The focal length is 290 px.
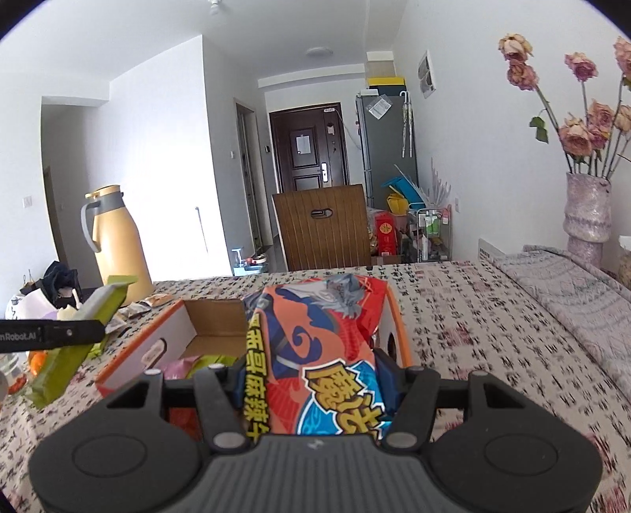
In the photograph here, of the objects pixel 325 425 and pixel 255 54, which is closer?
pixel 325 425

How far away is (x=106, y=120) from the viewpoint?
2.400 m

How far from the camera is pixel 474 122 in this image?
1.217 metres

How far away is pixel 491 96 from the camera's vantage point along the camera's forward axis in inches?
37.10

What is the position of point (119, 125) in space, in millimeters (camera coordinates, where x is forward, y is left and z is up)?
(2422, 2257, 1833)

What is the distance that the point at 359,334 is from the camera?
0.117 m

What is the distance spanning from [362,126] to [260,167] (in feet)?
5.839

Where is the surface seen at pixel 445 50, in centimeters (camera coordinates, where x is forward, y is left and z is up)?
(124.1, -79.9, 145.3)

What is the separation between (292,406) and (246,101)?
14.117 ft

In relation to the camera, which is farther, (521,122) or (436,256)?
(436,256)

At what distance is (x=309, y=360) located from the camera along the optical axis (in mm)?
108

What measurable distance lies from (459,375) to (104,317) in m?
0.366

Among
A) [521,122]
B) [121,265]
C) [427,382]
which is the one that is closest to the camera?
[427,382]

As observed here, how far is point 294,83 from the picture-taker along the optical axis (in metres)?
3.914

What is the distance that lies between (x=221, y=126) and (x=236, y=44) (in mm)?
1131

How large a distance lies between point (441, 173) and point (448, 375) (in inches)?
82.08

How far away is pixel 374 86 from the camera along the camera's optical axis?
8.572 feet

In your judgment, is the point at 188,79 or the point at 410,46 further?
the point at 188,79

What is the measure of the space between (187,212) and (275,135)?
251.7 cm

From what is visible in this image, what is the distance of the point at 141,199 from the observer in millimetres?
2731

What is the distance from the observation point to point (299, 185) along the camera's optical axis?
4.711 metres

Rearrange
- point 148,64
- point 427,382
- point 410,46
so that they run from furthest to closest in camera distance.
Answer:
point 148,64, point 410,46, point 427,382

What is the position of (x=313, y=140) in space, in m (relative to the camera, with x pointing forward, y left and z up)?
(4.421, 0.054, 2.378)
